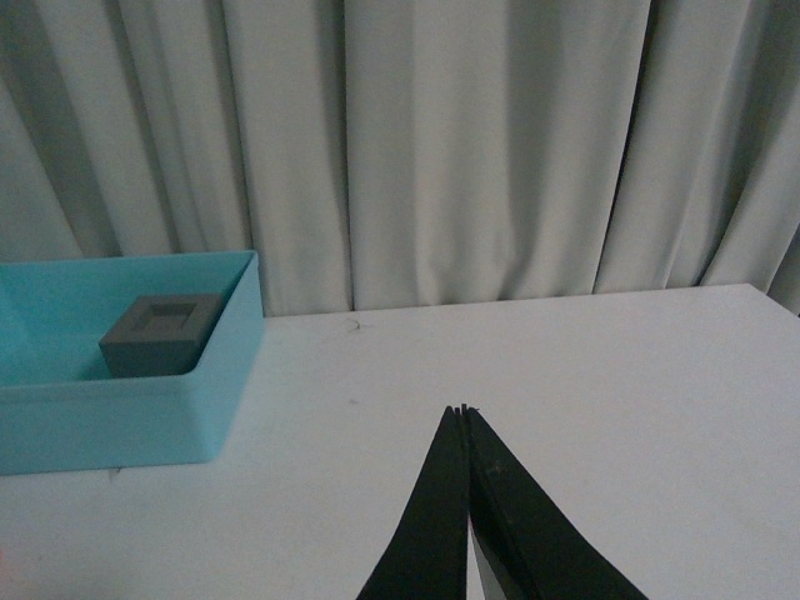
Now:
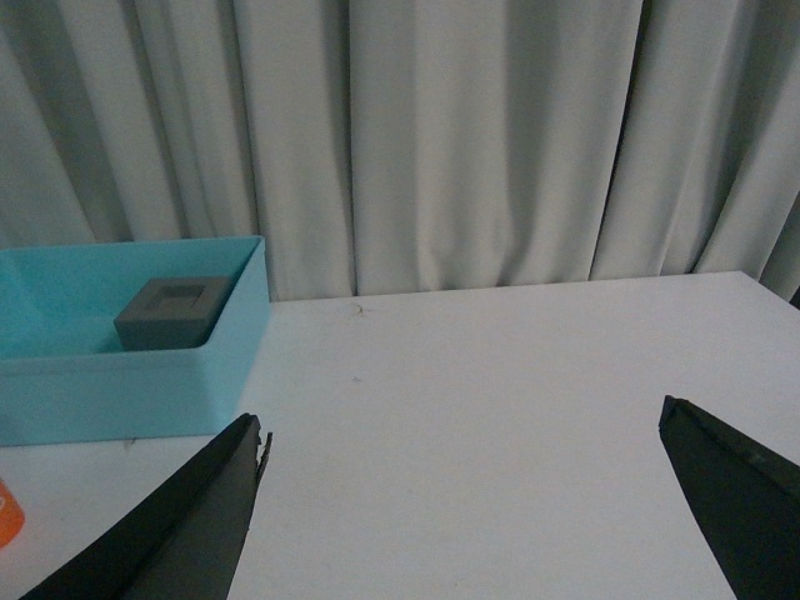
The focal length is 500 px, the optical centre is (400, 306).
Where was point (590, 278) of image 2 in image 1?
[594, 291]
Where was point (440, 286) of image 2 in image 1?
[440, 301]
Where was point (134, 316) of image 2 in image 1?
[120, 337]
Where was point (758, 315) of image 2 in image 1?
[768, 330]
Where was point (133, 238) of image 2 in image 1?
[121, 252]
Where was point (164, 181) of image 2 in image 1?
[153, 194]
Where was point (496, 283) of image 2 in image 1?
[498, 297]
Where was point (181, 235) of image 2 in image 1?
[171, 249]
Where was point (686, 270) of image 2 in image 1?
[693, 283]
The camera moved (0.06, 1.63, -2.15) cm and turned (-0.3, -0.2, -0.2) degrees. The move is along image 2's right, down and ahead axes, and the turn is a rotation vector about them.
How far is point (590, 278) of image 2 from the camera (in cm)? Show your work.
Match in image 1: (594, 291)
Lens distortion: small
Corrected for the turn = (594, 291) rotated by (0.3, 0.2, 0.2) degrees = (596, 289)
Shift in y = 289 - 278 = 11 px
Pixels from centre = 289 - 306 = -17 px
Depth = (focal length * move down - pixels from centre * move ahead) / shift = (500 * 1.63 - (-17) * (-2.15)) / 11 = (815 - 36.55) / 11 = 778.45 / 11 = 70.8 cm
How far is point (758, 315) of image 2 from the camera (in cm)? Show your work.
Match in image 1: (768, 330)
Lens distortion: small
Corrected for the turn = (768, 330) rotated by (0.3, 0.2, 0.2) degrees = (771, 329)
Shift in y = 329 - 315 = 14 px
Pixels from centre = 329 - 306 = 23 px
Depth = (focal length * move down - pixels from centre * move ahead) / shift = (500 * 1.63 - 23 * (-2.15)) / 14 = (815 - (-49.45)) / 14 = 864.45 / 14 = 61.7 cm
